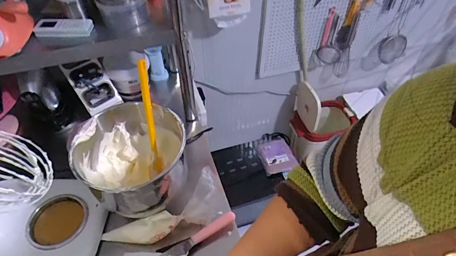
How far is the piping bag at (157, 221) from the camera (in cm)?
69.4
